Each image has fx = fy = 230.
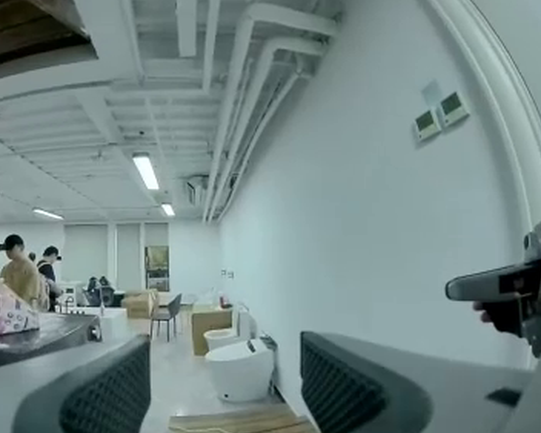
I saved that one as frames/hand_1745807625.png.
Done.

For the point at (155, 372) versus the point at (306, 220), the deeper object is the point at (155, 372).
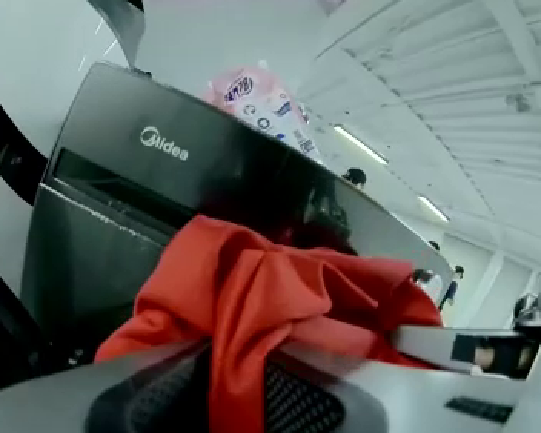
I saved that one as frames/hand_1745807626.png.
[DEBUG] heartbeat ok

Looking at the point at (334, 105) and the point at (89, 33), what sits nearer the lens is the point at (89, 33).
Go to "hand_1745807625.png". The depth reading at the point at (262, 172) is 2.56 m.
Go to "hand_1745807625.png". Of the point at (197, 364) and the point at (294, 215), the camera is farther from the point at (197, 364).
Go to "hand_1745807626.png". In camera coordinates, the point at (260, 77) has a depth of 0.42 m.
